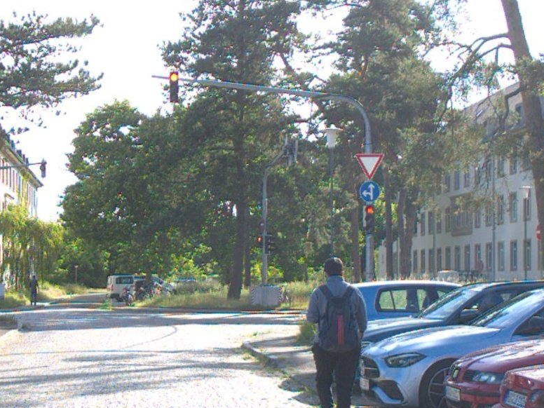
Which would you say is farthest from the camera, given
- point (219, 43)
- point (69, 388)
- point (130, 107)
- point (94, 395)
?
point (130, 107)

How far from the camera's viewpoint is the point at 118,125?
245ft

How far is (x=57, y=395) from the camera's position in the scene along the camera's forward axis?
14572mm

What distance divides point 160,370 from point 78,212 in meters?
56.2

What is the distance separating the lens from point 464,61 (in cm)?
3686

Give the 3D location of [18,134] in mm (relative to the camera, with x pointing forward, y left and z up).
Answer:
(34694, 7847, 2067)

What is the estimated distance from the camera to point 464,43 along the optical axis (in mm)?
38340

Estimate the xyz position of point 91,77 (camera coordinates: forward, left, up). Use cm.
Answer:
(3686, 589, 395)

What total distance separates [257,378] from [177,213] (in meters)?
42.7

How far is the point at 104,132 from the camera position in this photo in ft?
245

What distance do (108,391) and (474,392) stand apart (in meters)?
5.77

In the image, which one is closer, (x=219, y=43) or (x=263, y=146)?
(x=263, y=146)

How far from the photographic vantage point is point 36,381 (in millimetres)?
16724

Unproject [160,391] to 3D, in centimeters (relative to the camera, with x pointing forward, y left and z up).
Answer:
(1525, 151, -243)

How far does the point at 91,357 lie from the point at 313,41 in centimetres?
3993

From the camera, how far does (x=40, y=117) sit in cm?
3688

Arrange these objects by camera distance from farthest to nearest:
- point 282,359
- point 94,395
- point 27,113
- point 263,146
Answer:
1. point 263,146
2. point 27,113
3. point 282,359
4. point 94,395

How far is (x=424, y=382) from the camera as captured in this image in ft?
42.8

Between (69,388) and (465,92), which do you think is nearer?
(69,388)

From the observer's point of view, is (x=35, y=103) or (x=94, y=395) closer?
(x=94, y=395)

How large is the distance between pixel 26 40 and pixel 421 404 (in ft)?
93.8

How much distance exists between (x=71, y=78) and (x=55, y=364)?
59.4ft

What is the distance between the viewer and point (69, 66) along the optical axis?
36191mm
